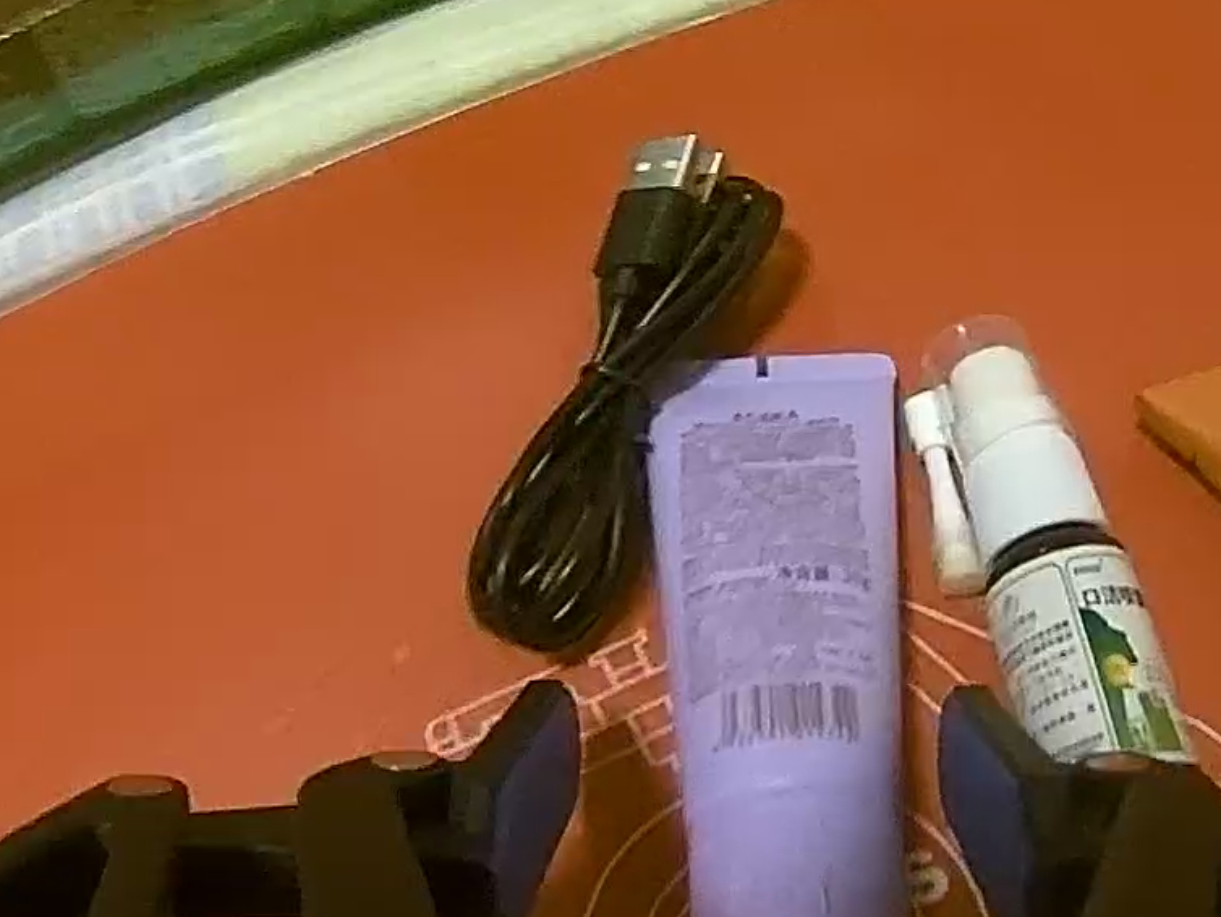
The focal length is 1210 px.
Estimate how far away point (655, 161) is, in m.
0.21
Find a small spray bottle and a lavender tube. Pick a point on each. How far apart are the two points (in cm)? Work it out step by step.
Small spray bottle: at (1059, 588), depth ≈ 17.1 cm
Lavender tube: at (791, 666), depth ≈ 16.4 cm
Gap in the image plane ≈ 4.0 cm
Depth gap = 17.1 - 16.4 = 0.7 cm
Straight-line distance = √(gap in the image plane² + depth gap²) = √(4.0² + 0.7²) = 4.1 cm
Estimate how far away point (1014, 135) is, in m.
0.25
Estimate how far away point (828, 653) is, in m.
0.17
